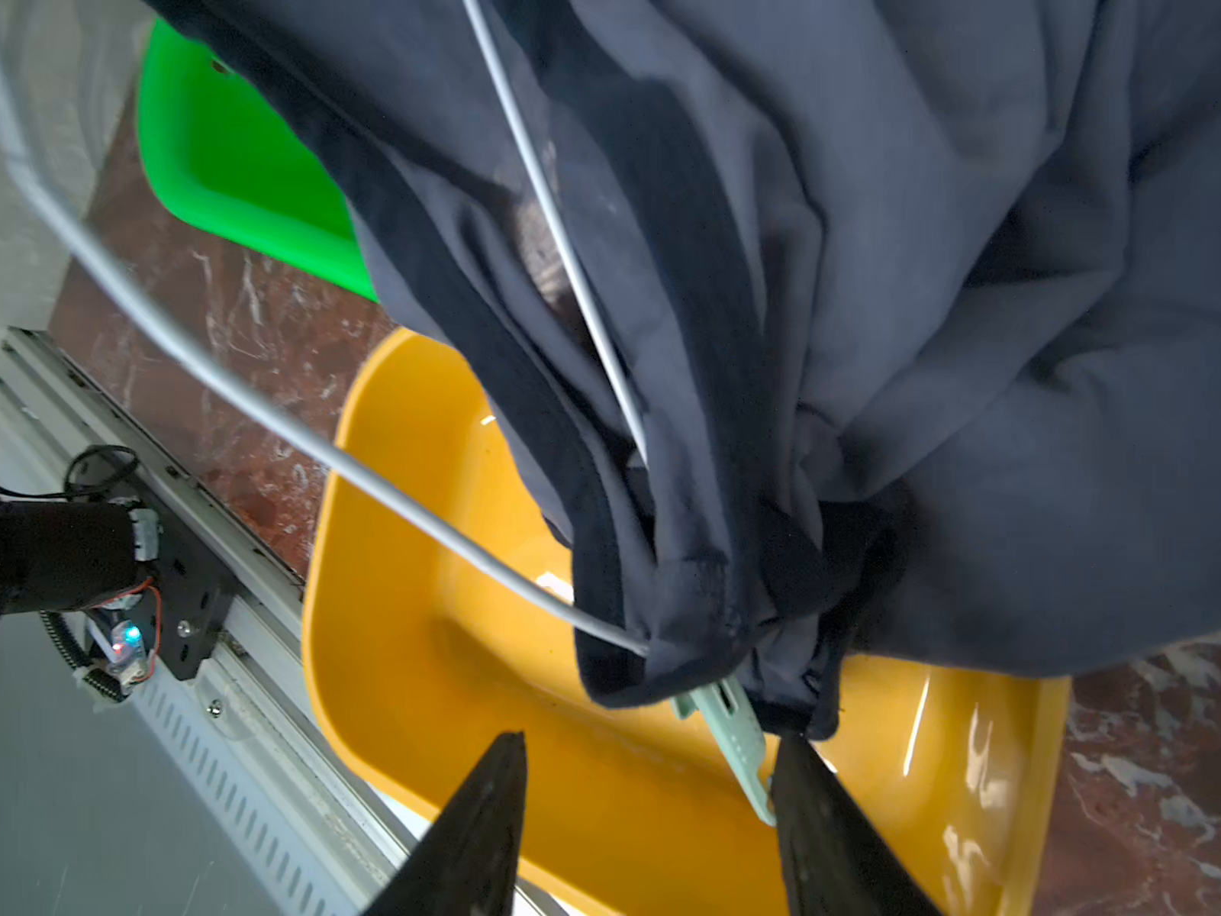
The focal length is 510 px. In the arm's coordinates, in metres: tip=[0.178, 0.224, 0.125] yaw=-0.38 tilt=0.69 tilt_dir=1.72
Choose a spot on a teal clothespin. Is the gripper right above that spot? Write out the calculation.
Teal clothespin: at (730, 729)
Where the gripper would land: (727, 674)
Offset right in the picture ≈ 0.001 m
Offset up in the picture ≈ -0.015 m
Picture right, in the arm's axes = (cos(yaw), sin(yaw)) = (cos(-0.38), sin(-0.38)) = (0.929, -0.371)
Picture up, in the arm's axes = (-sin(yaw), cos(yaw)) = (0.371, 0.929)
Move = offset right · picture right + offset up · picture up = 0.001 · (0.929, -0.371) + (-0.015) · (0.371, 0.929) = (-0.005, -0.014) m
Goal = tip + move = (0.178, 0.224) + (-0.005, -0.014) = (0.173, 0.210) m
Length of the move = √((-0.005)² + (-0.014)²) = 0.015 m
Lined up (within 0.02 m)? 0.015 < 0.02, so yes
